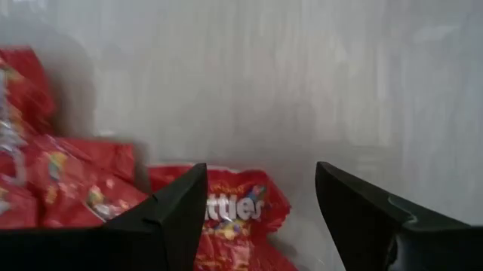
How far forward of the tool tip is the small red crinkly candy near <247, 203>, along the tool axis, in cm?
1.0 cm.
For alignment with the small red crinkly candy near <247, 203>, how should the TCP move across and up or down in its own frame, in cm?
0.7 cm to the left and 2.1 cm down.
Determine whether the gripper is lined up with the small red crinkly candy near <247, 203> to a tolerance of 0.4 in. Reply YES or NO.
NO.
